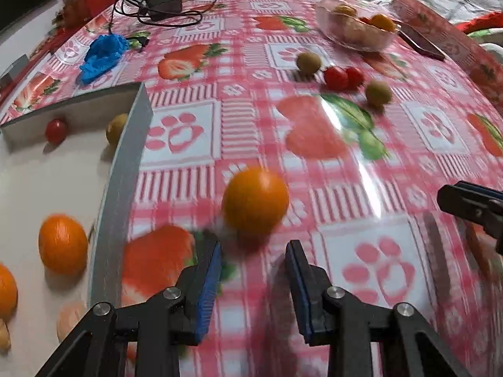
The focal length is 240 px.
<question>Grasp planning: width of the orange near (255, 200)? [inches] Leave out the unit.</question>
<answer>1.2</answer>
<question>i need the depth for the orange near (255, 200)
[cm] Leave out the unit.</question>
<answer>11.1</answer>
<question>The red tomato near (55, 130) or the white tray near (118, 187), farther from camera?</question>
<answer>red tomato</answer>
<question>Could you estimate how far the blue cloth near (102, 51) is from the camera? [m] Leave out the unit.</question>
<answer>0.256</answer>
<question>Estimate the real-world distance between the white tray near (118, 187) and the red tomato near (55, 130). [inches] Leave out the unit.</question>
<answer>4.9</answer>
